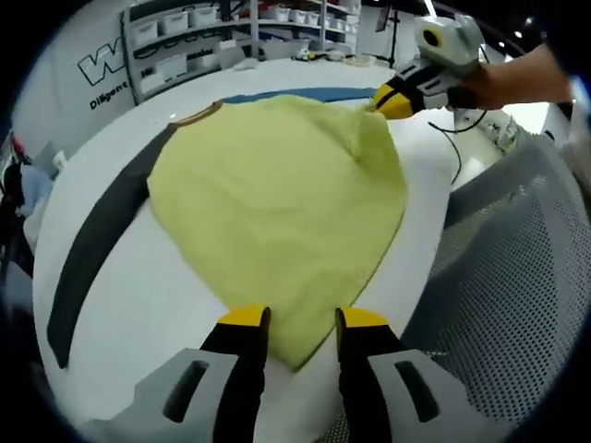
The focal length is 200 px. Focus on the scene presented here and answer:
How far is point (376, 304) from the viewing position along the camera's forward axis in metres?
0.127

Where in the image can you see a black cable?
(454,146)

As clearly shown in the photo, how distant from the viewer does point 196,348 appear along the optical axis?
103 millimetres

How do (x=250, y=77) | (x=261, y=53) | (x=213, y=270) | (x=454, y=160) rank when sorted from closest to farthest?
(x=213, y=270)
(x=454, y=160)
(x=250, y=77)
(x=261, y=53)

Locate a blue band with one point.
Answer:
(295,94)

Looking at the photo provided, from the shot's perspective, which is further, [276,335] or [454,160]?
[454,160]

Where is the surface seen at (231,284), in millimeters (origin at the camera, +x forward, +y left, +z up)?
(135, 51, -48)

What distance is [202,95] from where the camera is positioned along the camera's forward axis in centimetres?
45.5

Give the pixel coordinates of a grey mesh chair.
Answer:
(517, 277)

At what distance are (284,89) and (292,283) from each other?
49.9 cm

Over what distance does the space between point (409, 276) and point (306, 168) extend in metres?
0.155

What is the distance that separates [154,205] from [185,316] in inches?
5.13

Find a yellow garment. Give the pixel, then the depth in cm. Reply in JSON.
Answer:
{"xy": [277, 202], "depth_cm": 18.4}

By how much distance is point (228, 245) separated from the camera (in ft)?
0.507

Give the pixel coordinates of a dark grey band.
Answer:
(97, 240)

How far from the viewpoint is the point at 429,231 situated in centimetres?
16.7

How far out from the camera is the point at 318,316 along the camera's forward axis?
123 millimetres

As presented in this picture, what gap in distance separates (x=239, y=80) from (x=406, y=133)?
0.592 m

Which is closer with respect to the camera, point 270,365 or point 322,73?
point 270,365

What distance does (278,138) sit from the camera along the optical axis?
25.6cm

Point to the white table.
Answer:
(138,305)

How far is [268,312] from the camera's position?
0.109 m

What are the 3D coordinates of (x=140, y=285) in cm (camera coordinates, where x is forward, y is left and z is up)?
(12.5, 14.1, -5.8)
